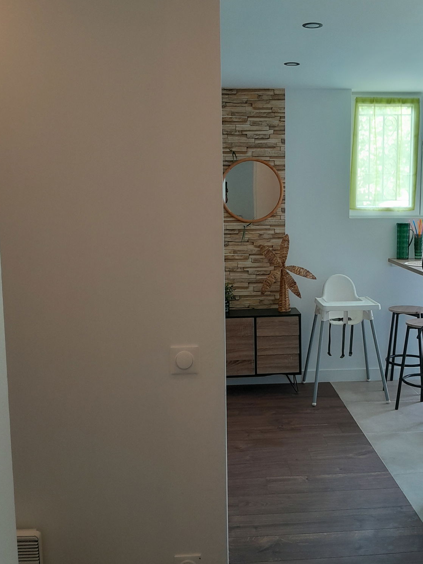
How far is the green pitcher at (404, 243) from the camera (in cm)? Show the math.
Opposite edges: (404, 222), (404, 259)
Real span ~ 28.9 cm
Apparent span = 259 - 222 = 37 px
Focal length ~ 600 px
Depth = focal length * real span / apparent span = 600 * 28.9 / 37 = 468.6 cm
